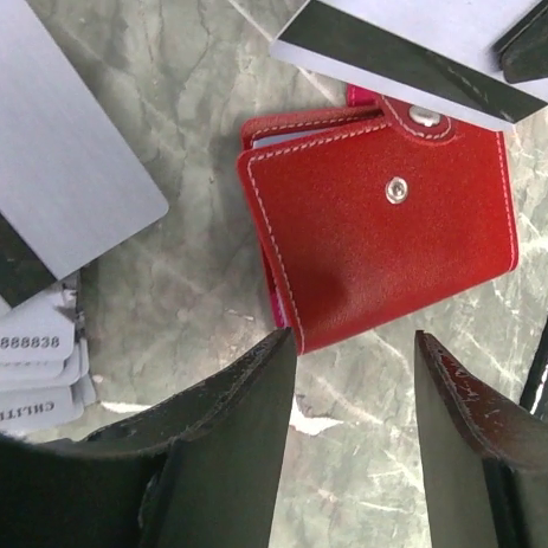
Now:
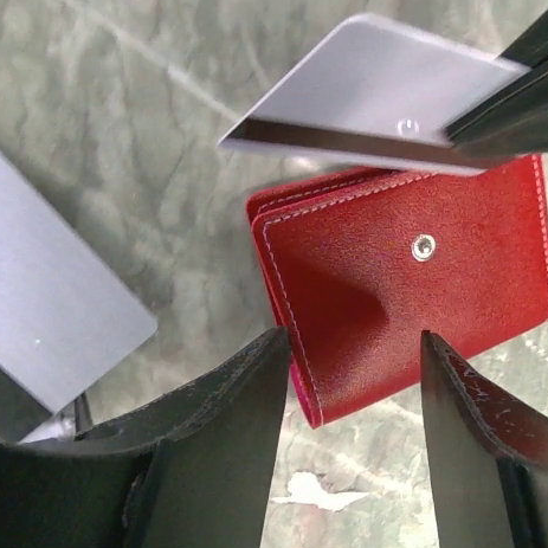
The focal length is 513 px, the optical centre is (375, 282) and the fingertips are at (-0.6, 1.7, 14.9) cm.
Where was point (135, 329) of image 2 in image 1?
[146, 208]
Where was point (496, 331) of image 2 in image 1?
[464, 276]
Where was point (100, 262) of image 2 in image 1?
[121, 138]
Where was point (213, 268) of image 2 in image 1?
[221, 168]
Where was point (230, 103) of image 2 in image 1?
[253, 11]
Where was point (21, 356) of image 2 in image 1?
[32, 214]
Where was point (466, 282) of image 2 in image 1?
[436, 226]
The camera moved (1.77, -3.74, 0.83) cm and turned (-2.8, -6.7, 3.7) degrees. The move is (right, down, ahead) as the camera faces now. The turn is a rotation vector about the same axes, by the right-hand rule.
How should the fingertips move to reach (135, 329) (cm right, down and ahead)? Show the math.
Same point in image 1: (146, 208)
Lens distortion: small
Corrected for the turn = (146, 208) rotated by (2.8, 6.7, -3.7) degrees = (208, 199)
Shift in y = 199 - 329 = -130 px
Pixels from centre = 199 - 282 = -83 px
Depth = (focal length * move down - pixels from centre * move ahead) / shift = (513 * (-3.74) - (-83) * 0.83) / (-130) = (-1918.62 - (-68.89)) / (-130) = -1849.73 / (-130) = 14.2 cm
Right of the camera = (x - centre x) * depth / focal length = (135 - 375) * 14.2 / 513 = -6.6 cm
Down from the camera = (y - centre y) * depth / focal length = (329 - 282) * 14.2 / 513 = 1.3 cm
From the fingertips = (right, down, depth) - fingertips = (-6.6, 1.3, 14.2) - (-0.6, 1.7, 14.9) = (-6.0, -0.4, -0.7) cm
Between the fingers? no
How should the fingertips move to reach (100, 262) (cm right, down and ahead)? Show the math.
Same point in image 1: (121, 138)
Lens distortion: small
Corrected for the turn = (121, 138) rotated by (2.8, 6.7, -3.7) degrees = (180, 133)
Shift in y = 133 - 262 = -129 px
Pixels from centre = 133 - 282 = -149 px
Depth = (focal length * move down - pixels from centre * move ahead) / shift = (513 * (-3.74) - (-149) * 0.83) / (-129) = (-1918.62 - (-123.67)) / (-129) = -1794.95 / (-129) = 13.9 cm
Right of the camera = (x - centre x) * depth / focal length = (100 - 375) * 13.9 / 513 = -7.5 cm
Down from the camera = (y - centre y) * depth / focal length = (262 - 282) * 13.9 / 513 = -0.5 cm
From the fingertips = (right, down, depth) - fingertips = (-7.5, -0.5, 13.9) - (-0.6, 1.7, 14.9) = (-6.9, -2.2, -1.0) cm
Between the fingers? no
